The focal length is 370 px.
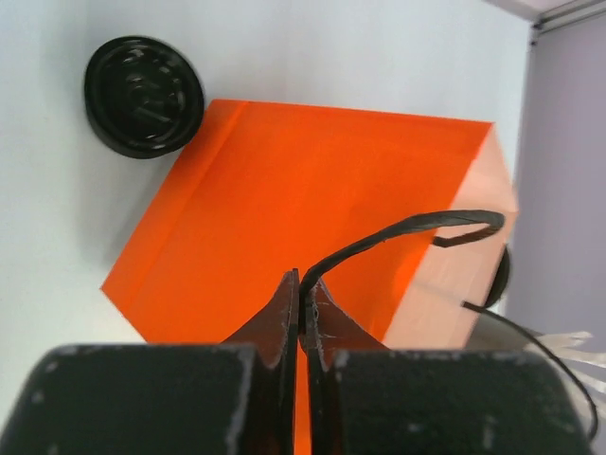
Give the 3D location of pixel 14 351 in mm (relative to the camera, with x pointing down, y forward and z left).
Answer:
(112, 340, 271)

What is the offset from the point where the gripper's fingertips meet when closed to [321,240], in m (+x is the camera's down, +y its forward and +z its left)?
(-0.012, 0.077, -0.011)

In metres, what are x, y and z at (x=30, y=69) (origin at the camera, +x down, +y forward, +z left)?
(-0.141, 0.321, 0.242)

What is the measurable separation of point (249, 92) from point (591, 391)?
579 millimetres

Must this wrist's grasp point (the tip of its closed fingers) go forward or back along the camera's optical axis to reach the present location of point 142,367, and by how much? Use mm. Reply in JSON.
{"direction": "back", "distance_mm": 116}

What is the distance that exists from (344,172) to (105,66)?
20.3cm

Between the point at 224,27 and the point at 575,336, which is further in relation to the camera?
the point at 575,336

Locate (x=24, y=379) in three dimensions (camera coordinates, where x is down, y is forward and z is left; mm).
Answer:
(141, 346, 266)

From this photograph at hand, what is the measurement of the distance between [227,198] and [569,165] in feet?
2.084

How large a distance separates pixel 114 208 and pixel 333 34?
32.9 cm

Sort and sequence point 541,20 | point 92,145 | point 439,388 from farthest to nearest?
point 541,20 → point 92,145 → point 439,388

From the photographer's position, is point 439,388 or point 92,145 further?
point 92,145

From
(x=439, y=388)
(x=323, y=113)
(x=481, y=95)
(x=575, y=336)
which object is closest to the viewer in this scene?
(x=439, y=388)

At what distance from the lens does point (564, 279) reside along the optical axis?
25.72 inches

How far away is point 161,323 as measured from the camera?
279 mm

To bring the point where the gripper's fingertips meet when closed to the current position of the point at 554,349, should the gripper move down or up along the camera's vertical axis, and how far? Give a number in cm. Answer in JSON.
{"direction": "down", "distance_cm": 12.8}

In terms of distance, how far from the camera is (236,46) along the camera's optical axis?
40.3 cm

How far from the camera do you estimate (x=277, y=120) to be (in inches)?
11.71

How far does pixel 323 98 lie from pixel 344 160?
25.1cm

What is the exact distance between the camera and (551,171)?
666mm

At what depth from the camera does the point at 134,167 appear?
0.370 meters

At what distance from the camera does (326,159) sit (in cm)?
25.0

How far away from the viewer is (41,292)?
344 millimetres

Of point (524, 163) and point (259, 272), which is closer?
point (259, 272)

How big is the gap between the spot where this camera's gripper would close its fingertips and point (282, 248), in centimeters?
9.3

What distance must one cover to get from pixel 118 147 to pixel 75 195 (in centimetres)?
7.1

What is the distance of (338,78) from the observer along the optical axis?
1.536 feet
